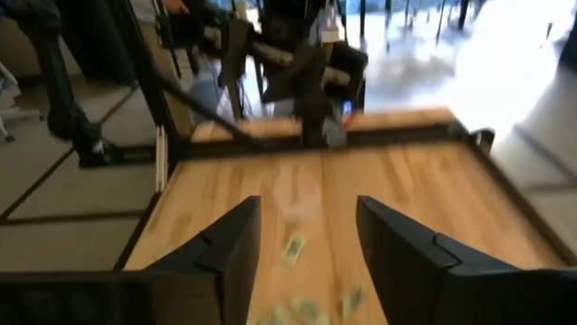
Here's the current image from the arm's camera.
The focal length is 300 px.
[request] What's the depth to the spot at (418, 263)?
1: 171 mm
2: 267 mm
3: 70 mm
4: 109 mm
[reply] 3
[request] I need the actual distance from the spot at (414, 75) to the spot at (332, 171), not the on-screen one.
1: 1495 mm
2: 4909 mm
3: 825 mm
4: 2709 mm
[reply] 4
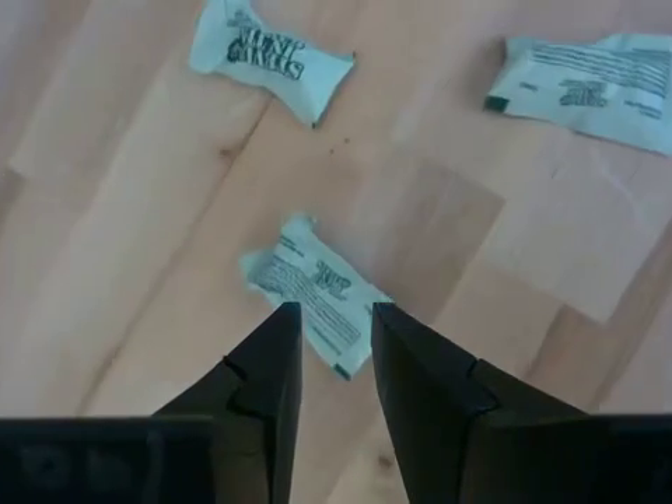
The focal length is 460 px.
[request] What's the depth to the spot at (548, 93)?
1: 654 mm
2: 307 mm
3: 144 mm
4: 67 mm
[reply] 3
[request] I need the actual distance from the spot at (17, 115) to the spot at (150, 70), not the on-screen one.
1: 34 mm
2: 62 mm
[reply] 2
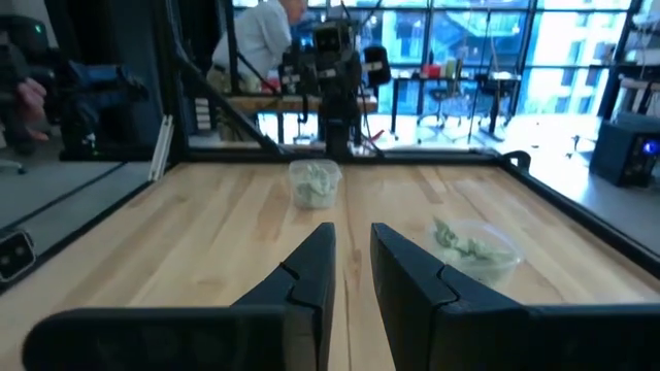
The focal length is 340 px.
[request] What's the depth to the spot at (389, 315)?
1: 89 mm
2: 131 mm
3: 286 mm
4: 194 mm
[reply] 1
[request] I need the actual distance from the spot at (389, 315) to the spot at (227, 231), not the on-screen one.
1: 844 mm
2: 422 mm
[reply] 2
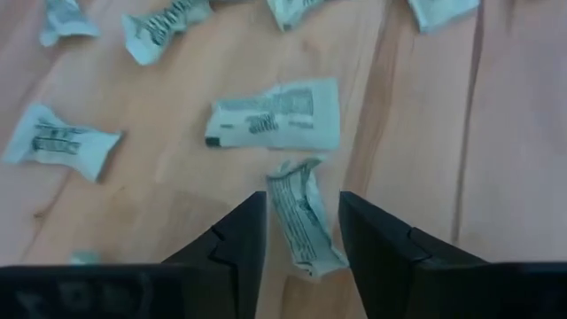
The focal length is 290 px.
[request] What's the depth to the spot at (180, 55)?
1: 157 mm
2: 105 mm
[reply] 1
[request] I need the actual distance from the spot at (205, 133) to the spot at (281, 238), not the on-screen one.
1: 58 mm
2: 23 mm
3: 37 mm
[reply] 1
